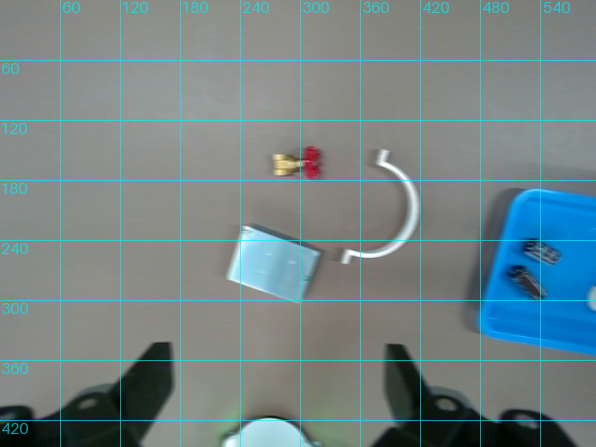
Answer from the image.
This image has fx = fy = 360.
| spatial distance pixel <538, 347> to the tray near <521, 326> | 6.3 cm. |
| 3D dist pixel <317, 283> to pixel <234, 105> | 33.4 cm. |
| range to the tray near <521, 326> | 63.3 cm. |
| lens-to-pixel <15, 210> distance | 64.0 cm. |
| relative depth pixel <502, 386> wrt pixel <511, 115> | 9.8 cm. |
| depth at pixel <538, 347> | 65.1 cm. |
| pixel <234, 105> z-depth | 58.7 cm. |
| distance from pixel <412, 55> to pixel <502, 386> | 61.1 cm. |
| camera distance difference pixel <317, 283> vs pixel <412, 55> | 8.4 cm. |
